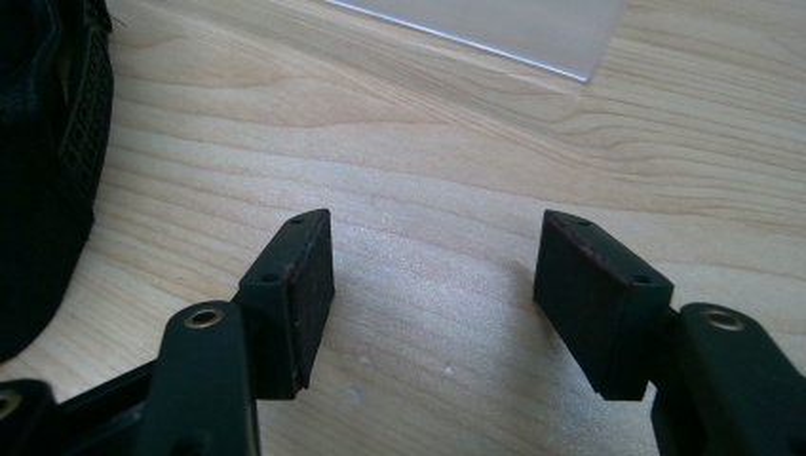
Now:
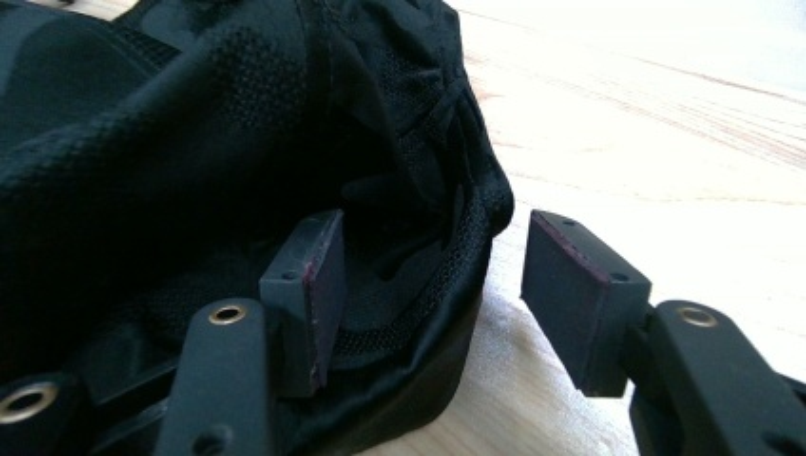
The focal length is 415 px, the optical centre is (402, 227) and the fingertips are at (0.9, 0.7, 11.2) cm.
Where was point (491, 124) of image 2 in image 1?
[165, 64]
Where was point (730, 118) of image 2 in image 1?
[386, 53]
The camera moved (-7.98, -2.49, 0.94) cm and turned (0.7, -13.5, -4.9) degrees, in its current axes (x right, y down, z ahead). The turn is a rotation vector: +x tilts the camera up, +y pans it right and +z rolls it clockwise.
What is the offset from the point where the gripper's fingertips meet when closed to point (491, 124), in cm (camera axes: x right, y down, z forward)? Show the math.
Match in image 1: (165, 64)
Lens distortion: small
Without the rotation = (165, 64) rotated by (-0.7, 13.5, 4.9) degrees = (294, 71)
Parallax in x = 294 - 491 = -197 px
Pixels from centre = 294 - 402 = -108 px
Depth = (focal length * move right - pixels from centre * move ahead) / parallax = (415 * (-7.98) - (-108) * 0.94) / (-197) = (-3311.7 - (-101.52)) / (-197) = -3210.18 / (-197) = 16.3 cm
Right of the camera = (x - centre x) * depth / focal length = (491 - 402) * 16.3 / 415 = 3.5 cm
Down from the camera = (y - centre y) * depth / focal length = (124 - 227) * 16.3 / 415 = -4.0 cm
Offset = (right, down, depth) - fingertips = (3.5, -4.0, 16.3) - (0.9, 0.7, 11.2) = (2.6, -4.7, 5.1) cm
Is that point where the fingertips would close? no
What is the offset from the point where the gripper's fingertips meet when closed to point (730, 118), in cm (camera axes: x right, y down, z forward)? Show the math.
Match in image 1: (386, 53)
Lens distortion: small
Without the rotation = (386, 53) rotated by (-0.7, 13.5, 4.9) degrees = (500, 58)
Parallax in x = 500 - 730 = -230 px
Pixels from centre = 500 - 402 = 98 px
Depth = (focal length * move right - pixels from centre * move ahead) / parallax = (415 * (-7.98) - 98 * 0.94) / (-230) = (-3311.7 - 92.12) / (-230) = -3403.82 / (-230) = 14.8 cm
Right of the camera ~ 11.9 cm
Down from the camera ~ -3.9 cm
Offset = (right, down, depth) - fingertips = (11.9, -3.9, 14.8) - (0.9, 0.7, 11.2) = (11.0, -4.6, 3.6) cm
Is that point where the fingertips would close? no
